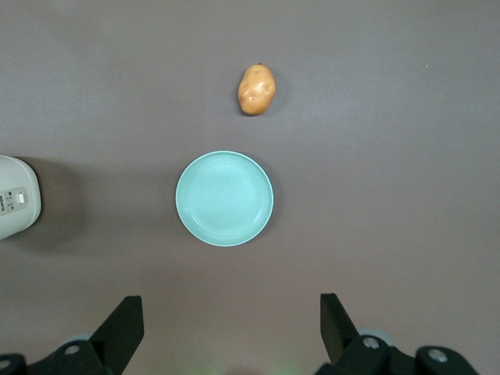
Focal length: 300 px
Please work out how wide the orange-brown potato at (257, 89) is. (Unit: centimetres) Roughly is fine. 7 cm
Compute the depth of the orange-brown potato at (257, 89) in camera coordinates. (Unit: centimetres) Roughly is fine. 54 cm
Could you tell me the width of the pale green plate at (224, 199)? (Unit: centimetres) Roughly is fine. 20 cm
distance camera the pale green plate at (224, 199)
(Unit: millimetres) 622 mm
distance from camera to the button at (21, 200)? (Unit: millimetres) 570 mm
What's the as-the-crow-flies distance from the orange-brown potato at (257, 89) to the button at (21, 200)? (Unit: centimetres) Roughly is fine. 49 cm
